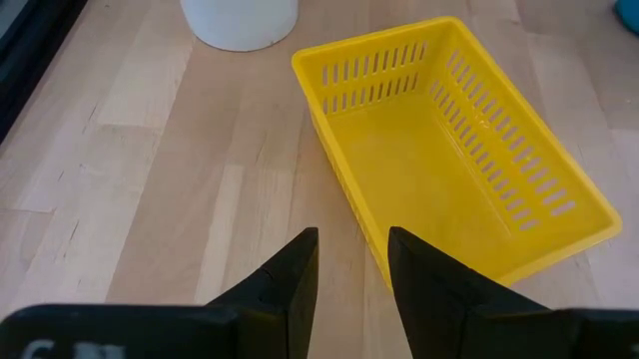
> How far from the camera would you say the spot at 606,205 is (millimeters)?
151
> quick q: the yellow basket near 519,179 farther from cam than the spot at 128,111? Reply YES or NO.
NO.
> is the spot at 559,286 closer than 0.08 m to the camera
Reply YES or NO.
NO.
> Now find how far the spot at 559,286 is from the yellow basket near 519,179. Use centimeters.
7
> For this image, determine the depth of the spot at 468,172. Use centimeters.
22
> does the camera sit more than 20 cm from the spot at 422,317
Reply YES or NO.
NO.
